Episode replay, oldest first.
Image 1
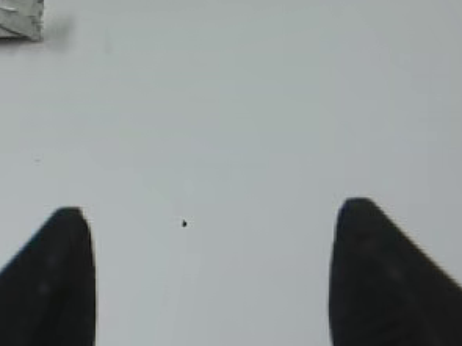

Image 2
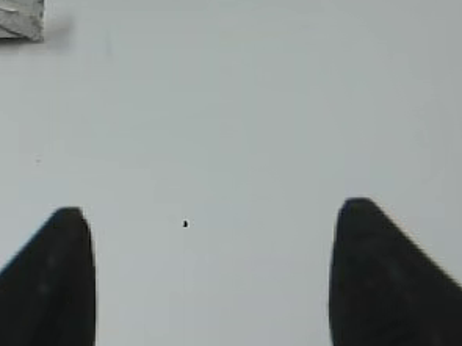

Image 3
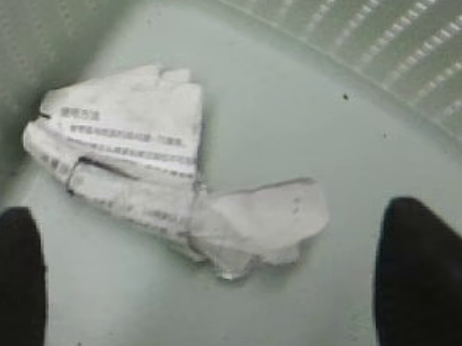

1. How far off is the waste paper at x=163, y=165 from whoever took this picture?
21.6 cm.
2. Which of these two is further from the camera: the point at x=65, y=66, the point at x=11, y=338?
The point at x=65, y=66.
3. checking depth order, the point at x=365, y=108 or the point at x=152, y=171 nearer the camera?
The point at x=152, y=171.
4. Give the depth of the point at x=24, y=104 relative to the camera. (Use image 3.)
21.5 cm.
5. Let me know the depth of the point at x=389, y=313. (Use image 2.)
9.4 cm.
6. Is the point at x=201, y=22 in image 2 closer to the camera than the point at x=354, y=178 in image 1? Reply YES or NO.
NO.
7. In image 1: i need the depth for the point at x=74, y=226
11.0 cm.
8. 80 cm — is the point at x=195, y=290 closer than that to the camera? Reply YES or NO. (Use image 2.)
YES.
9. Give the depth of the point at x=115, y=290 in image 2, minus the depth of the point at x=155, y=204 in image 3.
14.0 cm.
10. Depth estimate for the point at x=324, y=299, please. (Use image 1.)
35.4 cm.
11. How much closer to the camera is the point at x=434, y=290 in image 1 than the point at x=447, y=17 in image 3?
11.4 cm.
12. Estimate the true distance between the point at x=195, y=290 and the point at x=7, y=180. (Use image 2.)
11.4 cm.
